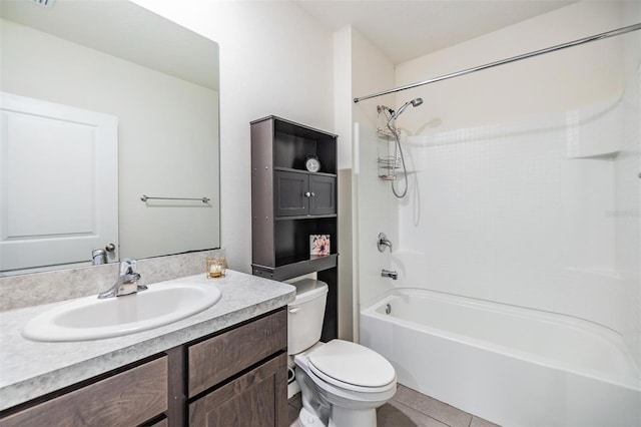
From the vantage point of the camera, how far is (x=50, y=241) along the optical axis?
0.97 meters

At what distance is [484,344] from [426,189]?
1.33 metres

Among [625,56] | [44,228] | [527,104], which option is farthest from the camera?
[527,104]

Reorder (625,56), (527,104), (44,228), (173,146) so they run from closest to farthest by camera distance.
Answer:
(44,228), (173,146), (625,56), (527,104)

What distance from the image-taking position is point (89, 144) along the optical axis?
3.45ft

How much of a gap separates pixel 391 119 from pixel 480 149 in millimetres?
750

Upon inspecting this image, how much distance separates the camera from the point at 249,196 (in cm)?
160

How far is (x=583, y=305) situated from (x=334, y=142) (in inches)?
77.5

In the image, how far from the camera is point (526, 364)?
4.77 feet

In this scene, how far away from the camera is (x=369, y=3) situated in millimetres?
1909

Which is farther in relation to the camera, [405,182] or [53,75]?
[405,182]

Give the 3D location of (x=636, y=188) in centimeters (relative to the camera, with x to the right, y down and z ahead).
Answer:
(165, -13, 147)

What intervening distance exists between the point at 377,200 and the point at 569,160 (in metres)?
1.33

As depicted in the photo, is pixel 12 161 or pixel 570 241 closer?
pixel 12 161

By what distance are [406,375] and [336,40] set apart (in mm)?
2499

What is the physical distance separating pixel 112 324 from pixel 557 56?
9.98 feet

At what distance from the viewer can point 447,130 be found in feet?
8.11

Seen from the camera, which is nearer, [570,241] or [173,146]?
[173,146]

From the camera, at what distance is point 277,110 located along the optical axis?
1.78 metres

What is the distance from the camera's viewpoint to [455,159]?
2.38m

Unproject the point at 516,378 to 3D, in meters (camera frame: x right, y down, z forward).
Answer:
(1.03, 0.87, 1.48)

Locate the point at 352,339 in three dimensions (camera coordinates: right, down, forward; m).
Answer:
(0.24, 0.94, 2.10)

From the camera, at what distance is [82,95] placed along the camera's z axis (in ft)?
3.41
